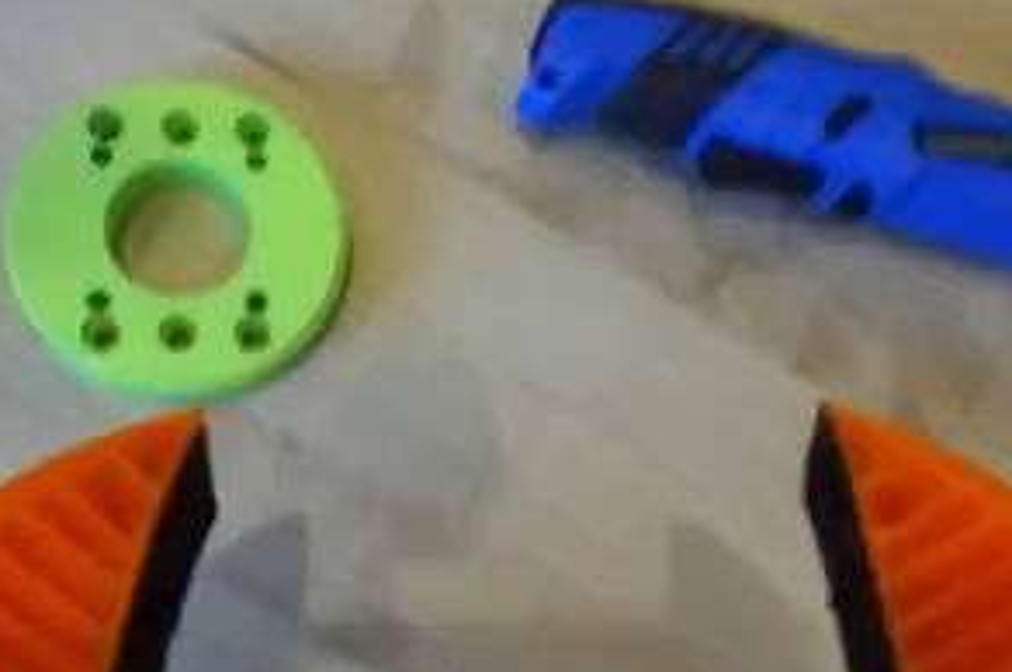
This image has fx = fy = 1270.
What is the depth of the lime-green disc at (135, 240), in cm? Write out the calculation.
Actual span ≈ 8.8 cm
Endpoints: (5, 240), (348, 240)
Apparent span = 348 − 5 = 343 px
Distance from the camera = focal length × actual span ÷ apparent span = 1270 × 8.8 ÷ 343 = 32.6 cm
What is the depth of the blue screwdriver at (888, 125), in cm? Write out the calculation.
Actual span ≈ 4.9 cm
Endpoints: (862, 224), (906, 60)
Apparent span = √((906 − 862)² + (224 − 60)²) = 170 px
Distance from the camera = focal length × actual span ÷ apparent span = 1270 × 4.9 ÷ 170 = 36.6 cm
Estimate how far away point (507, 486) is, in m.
0.354
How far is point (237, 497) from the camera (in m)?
0.341
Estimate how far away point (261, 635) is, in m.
0.335
